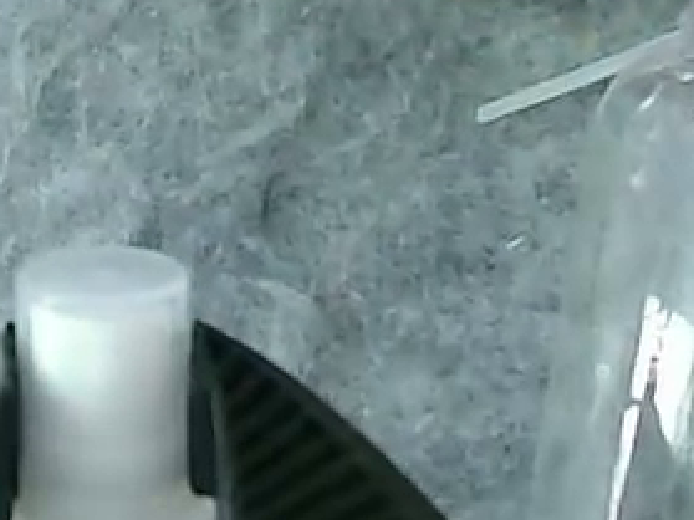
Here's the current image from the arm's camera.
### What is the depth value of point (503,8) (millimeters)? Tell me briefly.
The estimated depth of point (503,8) from the camera is 199 millimeters.

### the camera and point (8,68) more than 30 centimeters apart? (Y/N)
N

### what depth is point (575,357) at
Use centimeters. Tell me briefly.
Seen from the camera, point (575,357) lies at a depth of 19.8 centimeters.

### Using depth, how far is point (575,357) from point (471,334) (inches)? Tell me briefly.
As the crow flies, point (575,357) to point (471,334) is 0.7 inches.

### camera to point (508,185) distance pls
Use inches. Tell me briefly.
In camera coordinates, point (508,185) has a depth of 7.9 inches.

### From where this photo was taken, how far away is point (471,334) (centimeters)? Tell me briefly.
Point (471,334) lies at roughly 19.7 centimeters from the camera.

